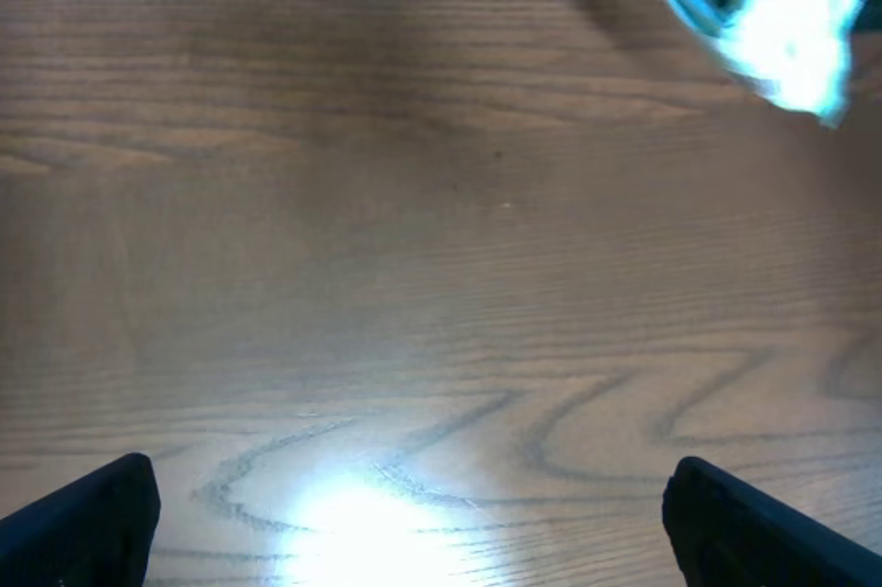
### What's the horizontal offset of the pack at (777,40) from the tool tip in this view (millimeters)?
143 millimeters right

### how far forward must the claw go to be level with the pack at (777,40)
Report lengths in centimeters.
about 15.7 centimeters

